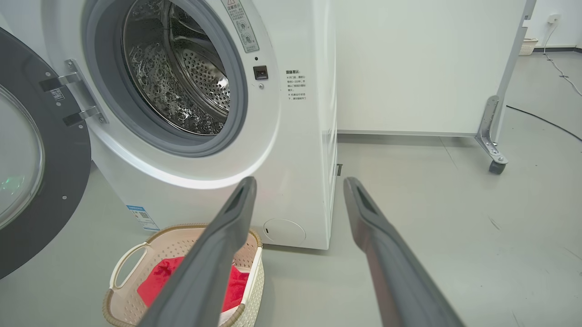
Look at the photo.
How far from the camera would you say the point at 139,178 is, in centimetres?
54.0

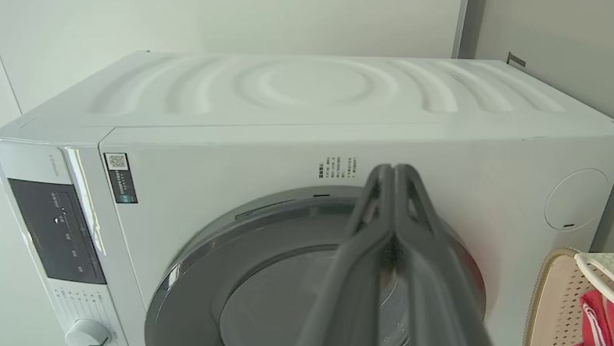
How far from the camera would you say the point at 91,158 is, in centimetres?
36.7

